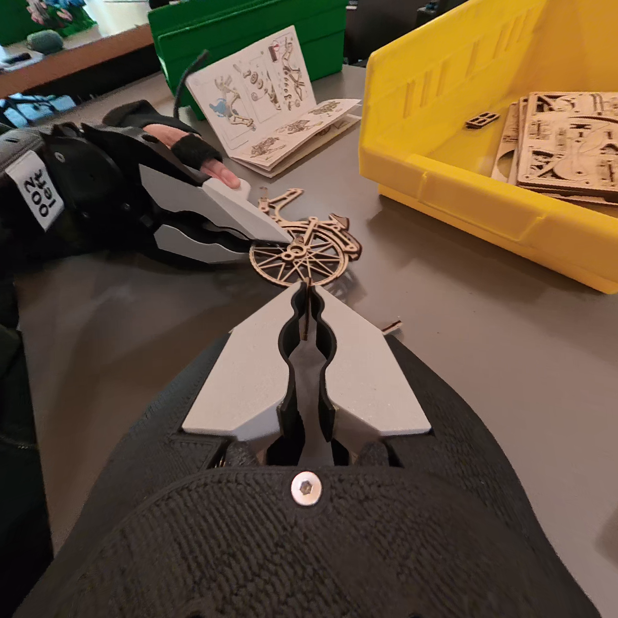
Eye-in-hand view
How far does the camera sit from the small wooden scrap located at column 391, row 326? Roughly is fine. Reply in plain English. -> The estimated depth of the small wooden scrap located at column 391, row 326 from the camera is 7 in.
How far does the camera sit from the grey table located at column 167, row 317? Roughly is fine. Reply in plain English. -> The estimated depth of the grey table located at column 167, row 317 from the camera is 8 in.
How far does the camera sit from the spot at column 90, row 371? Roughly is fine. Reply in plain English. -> The estimated depth of the spot at column 90, row 371 from the camera is 8 in.
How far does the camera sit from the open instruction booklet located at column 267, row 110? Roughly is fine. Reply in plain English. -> The estimated depth of the open instruction booklet located at column 267, row 110 from the camera is 14 in.
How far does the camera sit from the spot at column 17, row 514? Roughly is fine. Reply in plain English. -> The estimated depth of the spot at column 17, row 514 from the camera is 7 in.
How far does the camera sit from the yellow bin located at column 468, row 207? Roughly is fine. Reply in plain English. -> The estimated depth of the yellow bin located at column 468, row 207 from the camera is 7 in.
